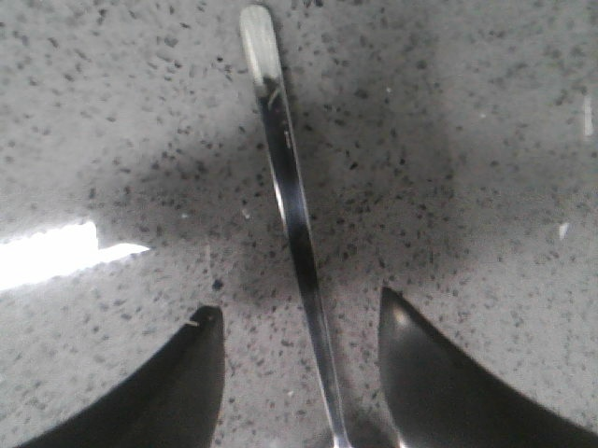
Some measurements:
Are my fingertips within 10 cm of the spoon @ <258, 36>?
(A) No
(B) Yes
(B) Yes
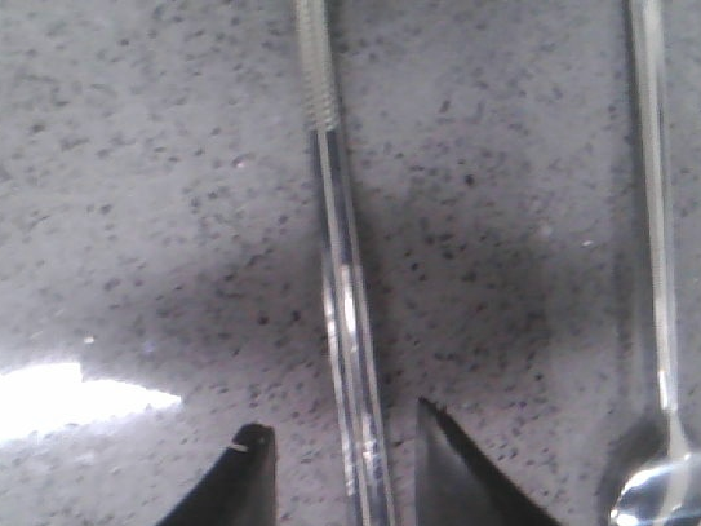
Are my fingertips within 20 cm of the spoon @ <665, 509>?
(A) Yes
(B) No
(A) Yes
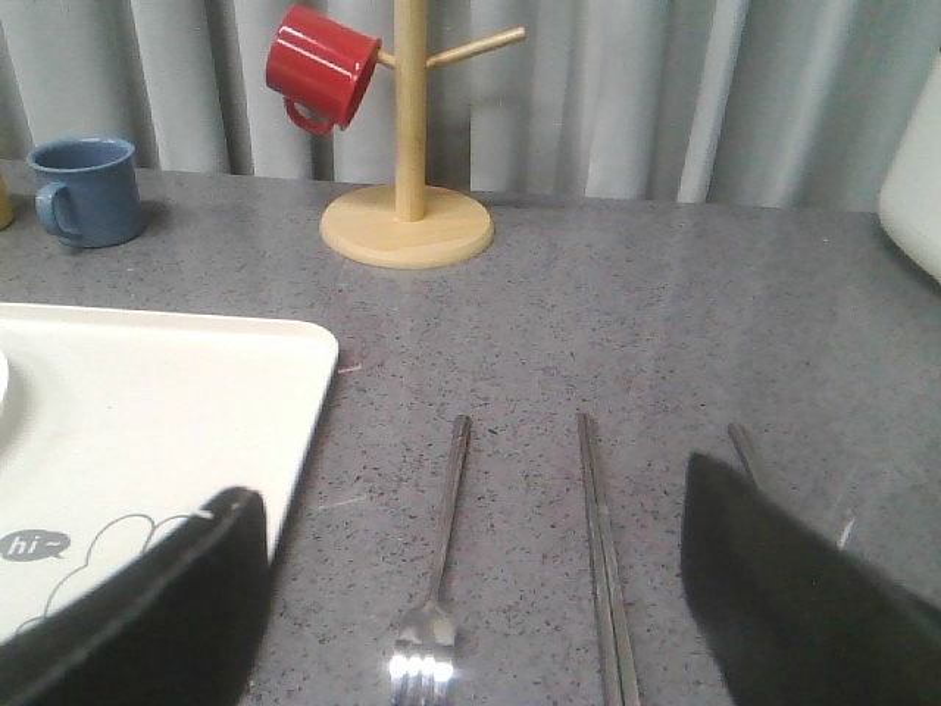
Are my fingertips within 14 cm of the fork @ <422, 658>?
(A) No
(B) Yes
(A) No
